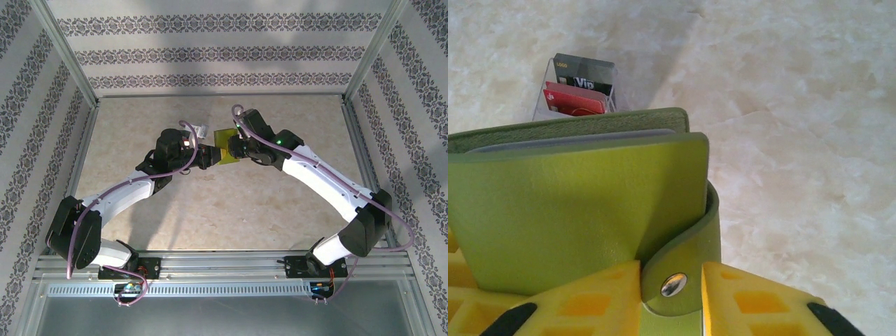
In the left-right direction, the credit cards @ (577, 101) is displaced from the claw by 0.11 meters to the left.
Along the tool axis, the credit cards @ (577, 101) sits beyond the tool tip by 0.26 meters.
